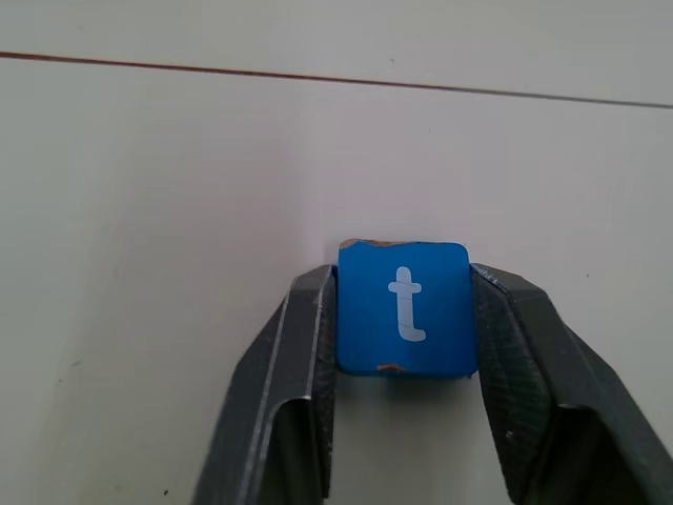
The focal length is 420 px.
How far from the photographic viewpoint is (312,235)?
0.109m

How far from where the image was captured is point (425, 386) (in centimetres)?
9.6

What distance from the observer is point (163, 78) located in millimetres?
126

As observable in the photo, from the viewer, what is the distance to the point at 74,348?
0.095 metres

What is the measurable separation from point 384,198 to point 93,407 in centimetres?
8.7

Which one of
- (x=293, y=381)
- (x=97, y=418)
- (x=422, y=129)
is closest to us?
(x=293, y=381)

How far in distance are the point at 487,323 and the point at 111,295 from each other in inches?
3.43

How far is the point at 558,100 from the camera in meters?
0.143

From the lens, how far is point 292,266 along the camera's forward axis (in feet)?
0.346

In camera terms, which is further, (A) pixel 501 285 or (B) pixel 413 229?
(B) pixel 413 229

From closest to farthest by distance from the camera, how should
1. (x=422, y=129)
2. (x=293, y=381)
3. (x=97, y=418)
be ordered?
(x=293, y=381), (x=97, y=418), (x=422, y=129)

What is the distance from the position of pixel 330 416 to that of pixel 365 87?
10.2 cm

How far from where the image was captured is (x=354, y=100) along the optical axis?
0.131 metres

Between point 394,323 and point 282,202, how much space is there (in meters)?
0.044

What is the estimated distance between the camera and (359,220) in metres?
0.113

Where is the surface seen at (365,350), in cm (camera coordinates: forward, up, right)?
(9.3, -2.2, 0.7)

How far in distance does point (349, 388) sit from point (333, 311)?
0.018 metres

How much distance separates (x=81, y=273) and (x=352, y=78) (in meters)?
0.098

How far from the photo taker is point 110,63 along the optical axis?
12.6 cm

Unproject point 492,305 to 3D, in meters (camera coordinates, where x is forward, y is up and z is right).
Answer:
(0.082, -0.011, 0.032)

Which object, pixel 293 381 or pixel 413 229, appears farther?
pixel 413 229

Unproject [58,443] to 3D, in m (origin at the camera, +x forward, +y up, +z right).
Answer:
(0.086, -0.040, -0.058)

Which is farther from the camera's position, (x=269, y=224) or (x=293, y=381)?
(x=269, y=224)
